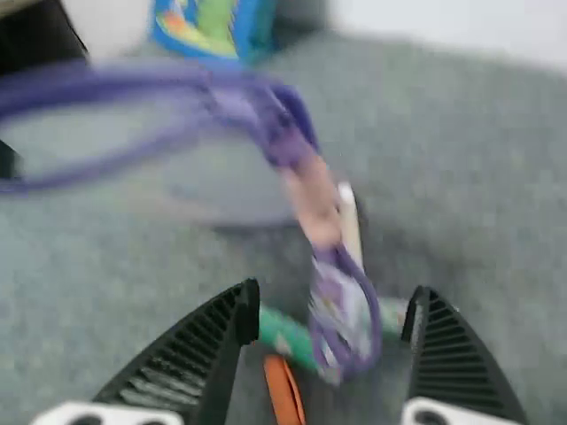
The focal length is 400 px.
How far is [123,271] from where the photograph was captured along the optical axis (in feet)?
1.046

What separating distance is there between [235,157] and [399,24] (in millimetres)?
258

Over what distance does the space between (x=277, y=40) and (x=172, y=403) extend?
0.522 meters

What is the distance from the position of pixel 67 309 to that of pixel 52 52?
1.138 meters

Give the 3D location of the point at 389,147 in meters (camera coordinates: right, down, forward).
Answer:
(0.087, -0.059, 0.357)

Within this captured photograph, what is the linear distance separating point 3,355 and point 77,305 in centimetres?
5.9

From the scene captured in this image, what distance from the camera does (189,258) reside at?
315 mm

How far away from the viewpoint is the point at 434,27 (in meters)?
0.442

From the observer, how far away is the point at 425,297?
0.116m

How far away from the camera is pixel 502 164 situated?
0.321 m

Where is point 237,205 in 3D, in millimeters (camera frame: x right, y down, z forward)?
(-47, -6, 343)

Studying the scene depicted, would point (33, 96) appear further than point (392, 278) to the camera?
No

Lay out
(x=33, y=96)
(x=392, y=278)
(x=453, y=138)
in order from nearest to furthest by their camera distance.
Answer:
(x=33, y=96) → (x=392, y=278) → (x=453, y=138)

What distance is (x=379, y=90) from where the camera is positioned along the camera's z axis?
1.362ft

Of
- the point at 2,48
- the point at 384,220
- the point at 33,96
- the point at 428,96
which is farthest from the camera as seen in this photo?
the point at 2,48

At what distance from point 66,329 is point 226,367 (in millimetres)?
252

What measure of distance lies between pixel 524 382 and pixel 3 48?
133.1 centimetres

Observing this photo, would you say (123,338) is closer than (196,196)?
Yes

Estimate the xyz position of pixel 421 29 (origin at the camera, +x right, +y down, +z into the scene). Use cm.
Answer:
(14.6, -20.8, 45.5)

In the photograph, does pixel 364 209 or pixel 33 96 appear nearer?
pixel 33 96

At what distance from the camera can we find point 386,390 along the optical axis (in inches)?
8.98

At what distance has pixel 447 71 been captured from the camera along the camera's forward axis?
41.7 centimetres

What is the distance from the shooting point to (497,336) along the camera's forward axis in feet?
0.774
